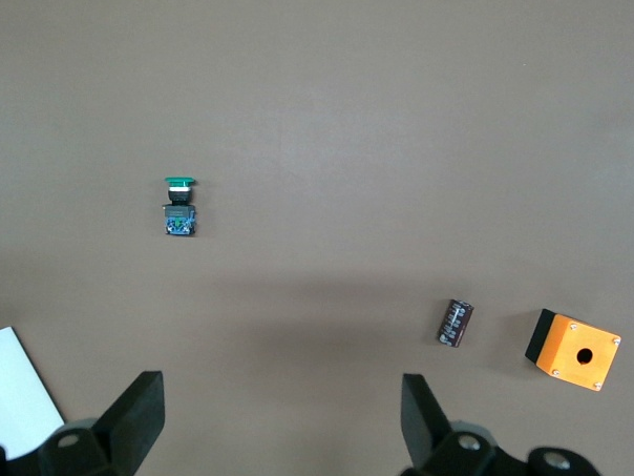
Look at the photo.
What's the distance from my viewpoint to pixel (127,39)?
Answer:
Roughly 0.551 m.
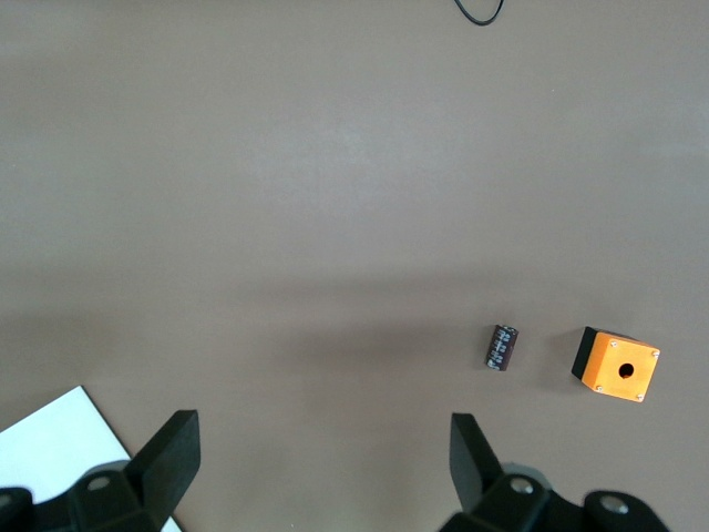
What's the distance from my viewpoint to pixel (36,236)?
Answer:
Roughly 0.624 m.
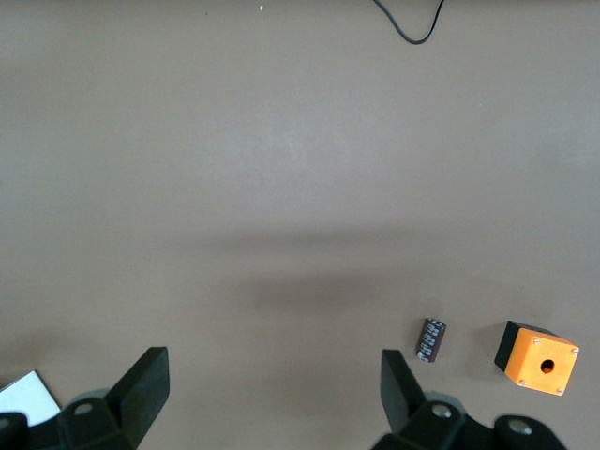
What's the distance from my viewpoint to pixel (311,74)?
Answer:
Roughly 0.535 m.
